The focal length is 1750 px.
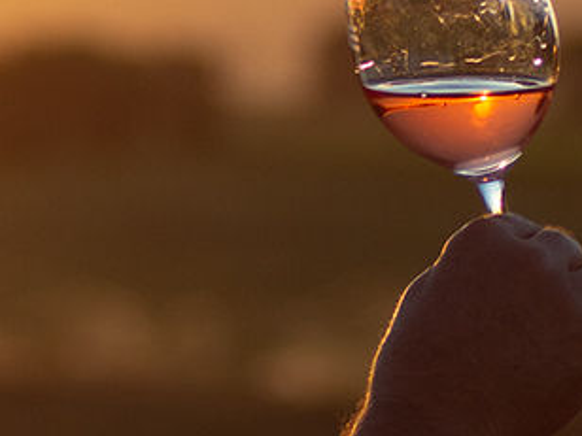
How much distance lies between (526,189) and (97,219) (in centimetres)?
1037

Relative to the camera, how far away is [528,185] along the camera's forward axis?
42274 millimetres

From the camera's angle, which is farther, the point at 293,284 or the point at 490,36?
the point at 293,284

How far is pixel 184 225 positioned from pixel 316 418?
10.4 meters

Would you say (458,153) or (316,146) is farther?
(316,146)

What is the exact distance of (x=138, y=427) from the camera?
34115mm

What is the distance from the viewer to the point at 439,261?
251cm

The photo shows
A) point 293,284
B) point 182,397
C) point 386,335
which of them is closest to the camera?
point 386,335

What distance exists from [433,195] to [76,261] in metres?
9.36

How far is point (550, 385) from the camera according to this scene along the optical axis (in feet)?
8.10

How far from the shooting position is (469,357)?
2.44 metres

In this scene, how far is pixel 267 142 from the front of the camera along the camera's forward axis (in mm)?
43670

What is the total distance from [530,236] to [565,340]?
6.6 inches

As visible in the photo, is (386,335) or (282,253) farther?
(282,253)

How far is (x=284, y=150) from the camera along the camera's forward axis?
43.6 metres

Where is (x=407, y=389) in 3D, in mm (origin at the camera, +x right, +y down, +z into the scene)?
(161, 237, 2431)

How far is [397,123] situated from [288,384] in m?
31.4

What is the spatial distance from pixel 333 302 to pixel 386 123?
37.2m

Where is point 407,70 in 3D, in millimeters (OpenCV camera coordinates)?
(175, -222, 2629)

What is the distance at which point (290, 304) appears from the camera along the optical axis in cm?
3940

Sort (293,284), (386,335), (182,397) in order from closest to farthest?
(386,335) → (182,397) → (293,284)

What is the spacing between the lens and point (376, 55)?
2657mm

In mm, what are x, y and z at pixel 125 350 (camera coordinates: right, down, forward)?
(-3240, 2600, 35320)
